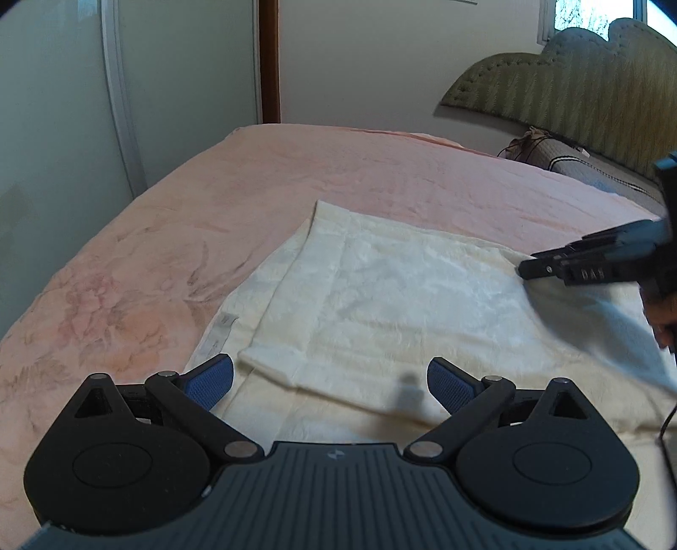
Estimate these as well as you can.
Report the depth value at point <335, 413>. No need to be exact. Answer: 166 mm.
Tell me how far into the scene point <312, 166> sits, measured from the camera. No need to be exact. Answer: 397 mm.
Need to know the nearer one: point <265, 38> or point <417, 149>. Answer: Point <417, 149>.
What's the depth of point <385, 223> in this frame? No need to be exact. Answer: 305 mm.
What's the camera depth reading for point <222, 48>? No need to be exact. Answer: 831 mm.
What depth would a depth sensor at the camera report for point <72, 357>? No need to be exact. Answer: 164 mm.
